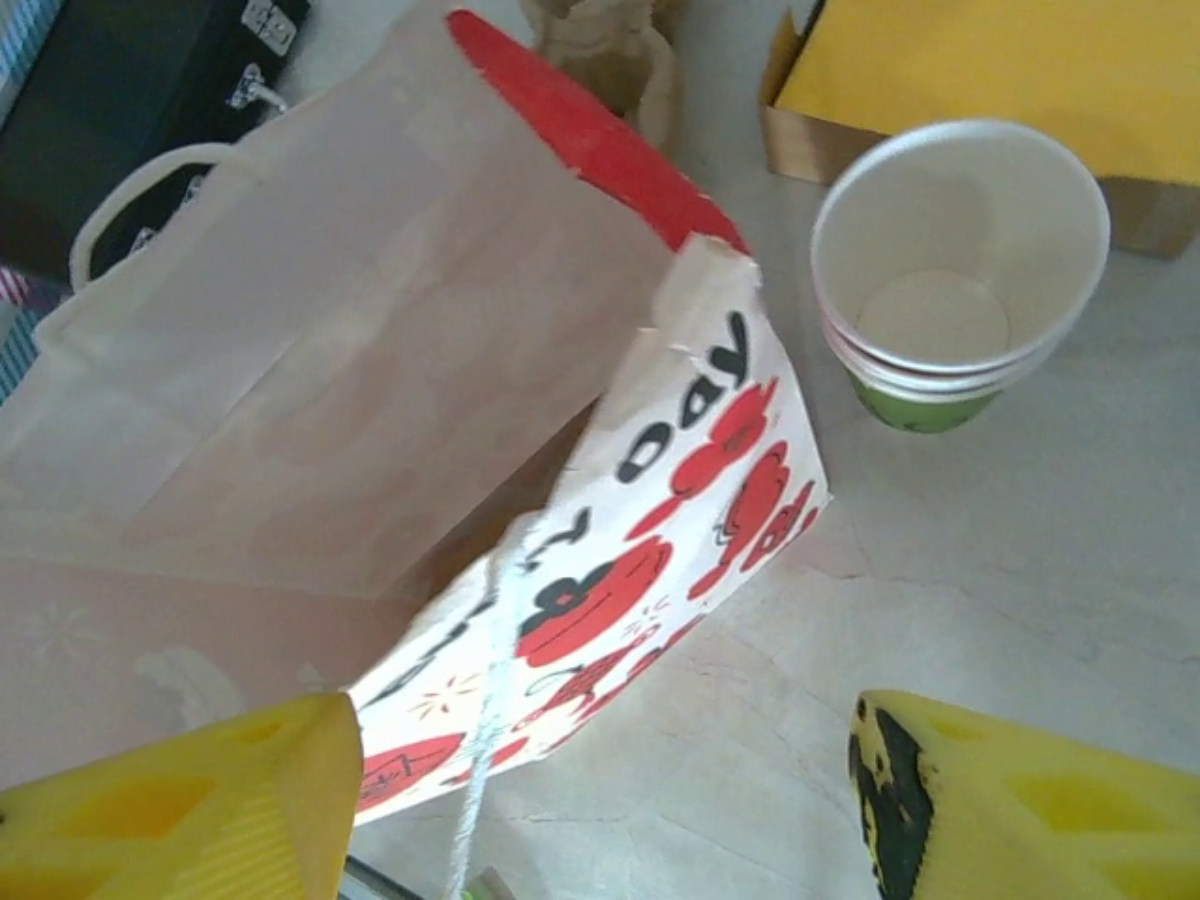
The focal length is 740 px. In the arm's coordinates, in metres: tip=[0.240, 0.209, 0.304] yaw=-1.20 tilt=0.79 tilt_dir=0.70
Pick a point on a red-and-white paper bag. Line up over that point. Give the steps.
Red-and-white paper bag: at (375, 375)
Going straight down, the gripper lands at: (789, 680)
Error right in the image ≈ -0.123 m
Error up in the image ≈ 0.109 m
Image right, in the arm's axes = (cos(yaw), sin(yaw)) = (cos(-1.20), sin(-1.20)) = (0.362, -0.932)
Image up, in the arm's axes = (-sin(yaw), cos(yaw)) = (0.932, 0.362)
Move = error right × image right + error up × image up = -0.123 × (0.362, -0.932) + 0.109 × (0.932, 0.362) = (0.057, 0.154) m
New position = tip + move = (0.240, 0.209) + (0.057, 0.154) = (0.297, 0.363) m
Distance to move = √(0.057² + 0.154²) = 0.164 m
Lined up before moving (within 0.02 m)? 0.164 ≥ 0.02, so no
